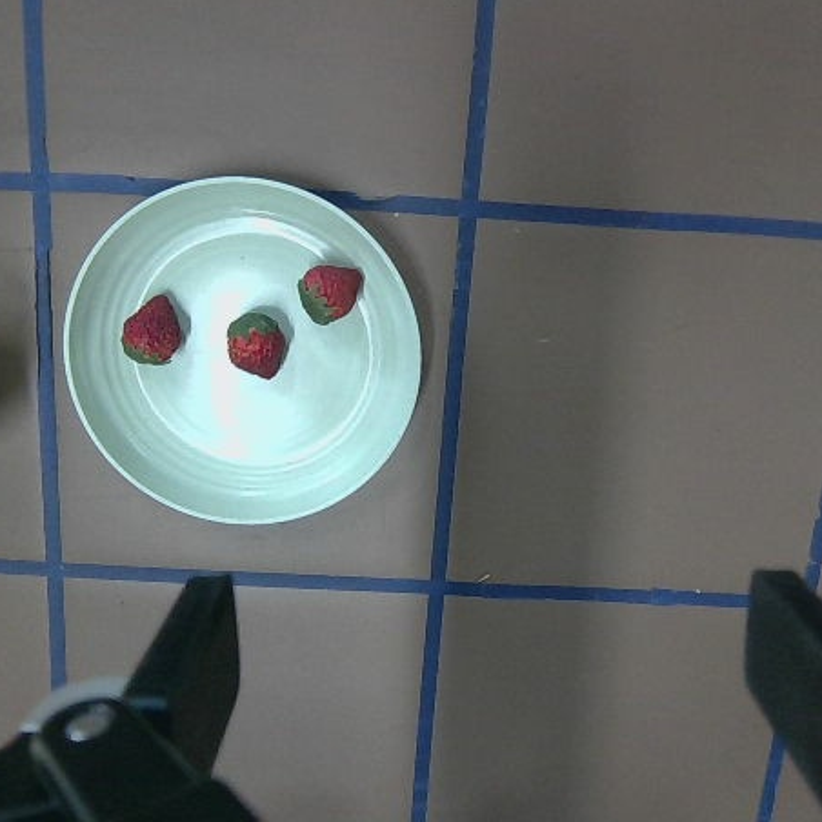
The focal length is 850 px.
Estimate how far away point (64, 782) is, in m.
0.09
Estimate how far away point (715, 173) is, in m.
0.47
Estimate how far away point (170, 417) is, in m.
0.49
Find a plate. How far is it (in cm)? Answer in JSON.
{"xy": [226, 444], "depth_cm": 49.7}
